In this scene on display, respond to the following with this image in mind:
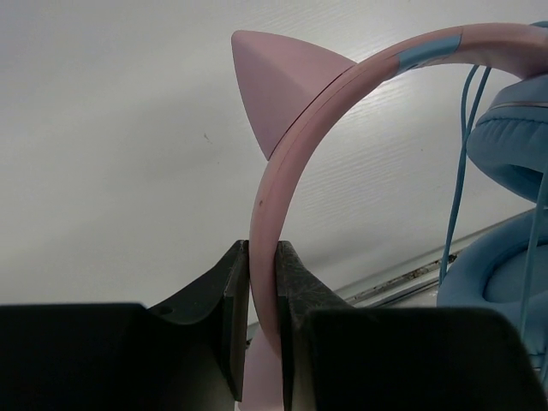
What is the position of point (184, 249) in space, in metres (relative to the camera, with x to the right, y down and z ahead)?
(-0.089, 0.038, 0.325)

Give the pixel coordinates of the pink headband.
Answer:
(377, 59)

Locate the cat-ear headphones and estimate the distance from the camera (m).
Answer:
(266, 198), 0.120 m

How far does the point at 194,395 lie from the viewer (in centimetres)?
6.1

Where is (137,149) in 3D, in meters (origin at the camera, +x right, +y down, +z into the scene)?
(-0.139, -0.061, 0.333)

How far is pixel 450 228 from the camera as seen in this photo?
0.317 metres

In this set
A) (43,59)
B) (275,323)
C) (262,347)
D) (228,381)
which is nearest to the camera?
(228,381)

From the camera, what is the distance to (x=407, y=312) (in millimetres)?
33

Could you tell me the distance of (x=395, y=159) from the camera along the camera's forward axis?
32.5cm

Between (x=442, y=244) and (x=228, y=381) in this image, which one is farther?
(x=442, y=244)

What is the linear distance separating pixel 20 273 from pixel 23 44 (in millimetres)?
234

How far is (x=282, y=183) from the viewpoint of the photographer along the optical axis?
118mm

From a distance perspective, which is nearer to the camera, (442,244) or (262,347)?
(262,347)

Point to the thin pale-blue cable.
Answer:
(456, 198)

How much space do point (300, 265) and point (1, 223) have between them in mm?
359

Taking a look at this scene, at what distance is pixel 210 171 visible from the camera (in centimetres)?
33.0

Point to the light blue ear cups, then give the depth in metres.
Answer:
(514,137), 0.128 metres

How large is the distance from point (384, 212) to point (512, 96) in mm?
202

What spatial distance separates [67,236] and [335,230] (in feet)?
0.865

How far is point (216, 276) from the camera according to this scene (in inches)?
3.94

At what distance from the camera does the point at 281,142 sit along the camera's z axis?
0.121m
